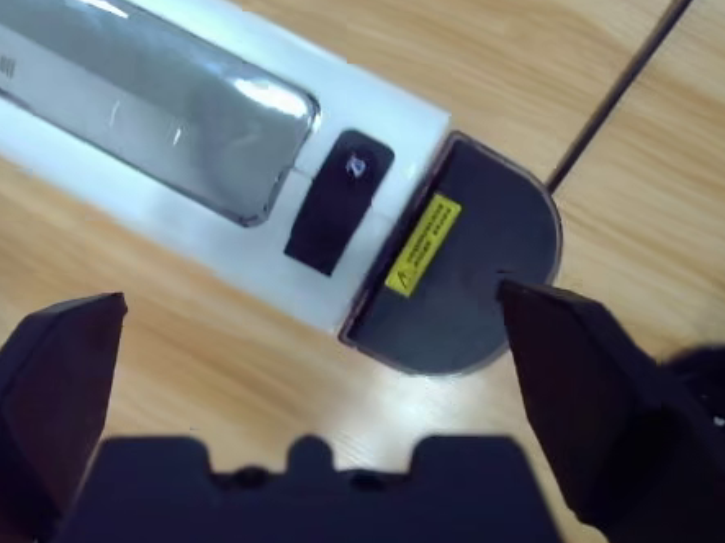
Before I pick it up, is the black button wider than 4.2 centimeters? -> no
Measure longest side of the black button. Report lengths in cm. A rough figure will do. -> 5 centimeters or so.
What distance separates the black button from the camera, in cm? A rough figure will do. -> 16 centimeters.
